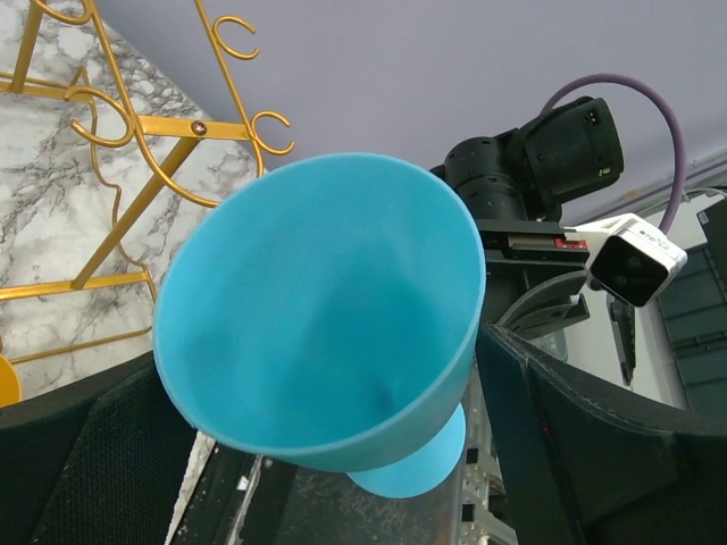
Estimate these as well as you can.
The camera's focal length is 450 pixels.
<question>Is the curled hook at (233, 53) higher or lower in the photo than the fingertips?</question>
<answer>higher</answer>
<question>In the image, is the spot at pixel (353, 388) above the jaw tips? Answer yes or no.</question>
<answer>no</answer>
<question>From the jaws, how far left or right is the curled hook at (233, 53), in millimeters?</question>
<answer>left: 87mm</answer>
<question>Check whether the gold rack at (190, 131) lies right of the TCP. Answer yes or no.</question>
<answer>no</answer>
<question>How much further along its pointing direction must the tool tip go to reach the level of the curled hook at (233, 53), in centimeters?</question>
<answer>24.7cm</answer>
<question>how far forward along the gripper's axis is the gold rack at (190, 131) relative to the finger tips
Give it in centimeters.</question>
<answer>16.1cm</answer>
